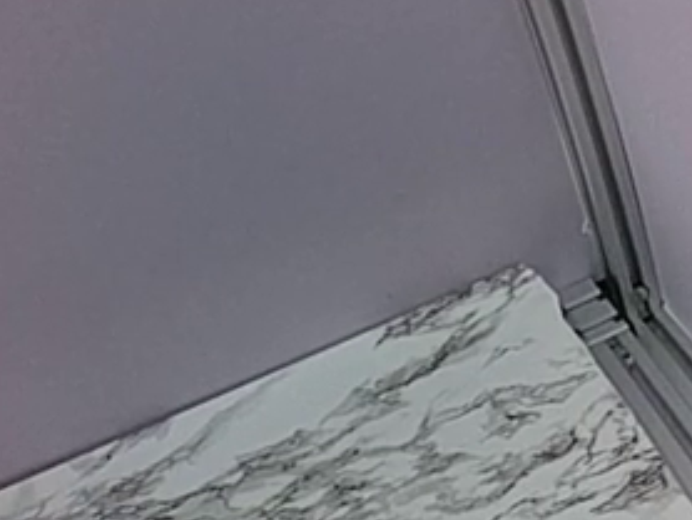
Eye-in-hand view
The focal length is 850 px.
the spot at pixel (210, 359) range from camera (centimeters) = 58.7
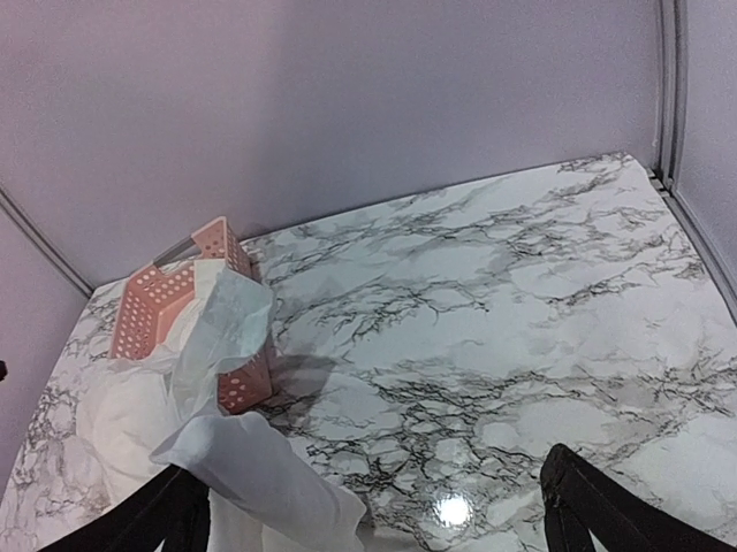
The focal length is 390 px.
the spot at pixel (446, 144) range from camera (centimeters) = 49.7
